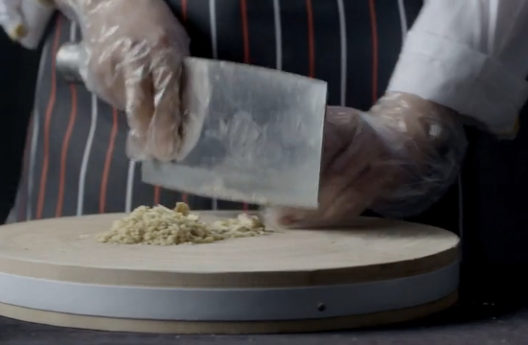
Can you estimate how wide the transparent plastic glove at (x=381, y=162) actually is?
13 centimeters.
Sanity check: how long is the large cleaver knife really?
29 centimeters.
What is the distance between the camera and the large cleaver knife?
138 centimeters.
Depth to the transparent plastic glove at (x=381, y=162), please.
141 centimeters.
